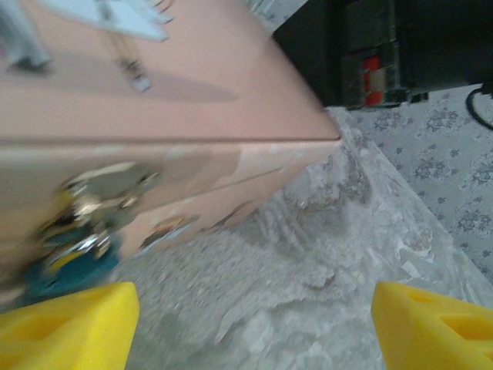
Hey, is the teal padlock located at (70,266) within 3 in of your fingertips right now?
Yes
